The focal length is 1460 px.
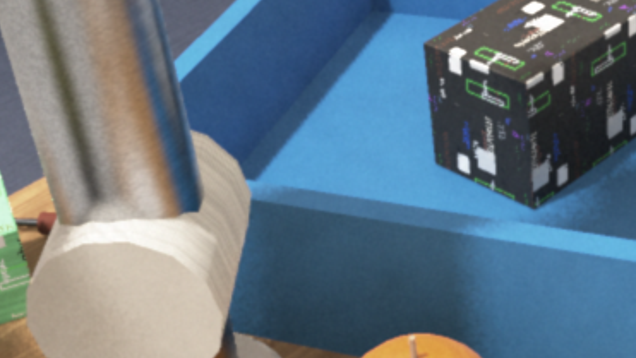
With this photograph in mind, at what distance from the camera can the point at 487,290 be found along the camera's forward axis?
571mm

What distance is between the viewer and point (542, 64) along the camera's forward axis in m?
0.661

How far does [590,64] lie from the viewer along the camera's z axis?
67.8cm

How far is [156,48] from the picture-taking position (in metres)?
0.470

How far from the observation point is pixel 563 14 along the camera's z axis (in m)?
0.697

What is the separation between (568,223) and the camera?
0.676m
